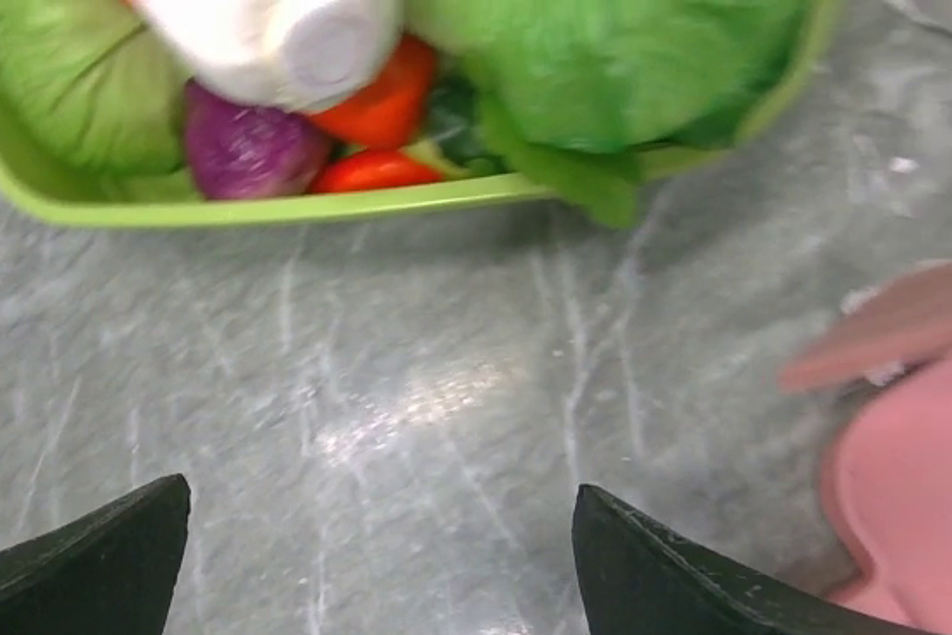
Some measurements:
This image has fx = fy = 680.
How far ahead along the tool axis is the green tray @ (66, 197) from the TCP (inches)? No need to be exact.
Around 8 inches
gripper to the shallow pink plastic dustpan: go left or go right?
Right
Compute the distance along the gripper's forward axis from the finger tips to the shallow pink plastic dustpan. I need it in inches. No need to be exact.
Around 3 inches
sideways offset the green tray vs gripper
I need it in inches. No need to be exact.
Left 6 inches
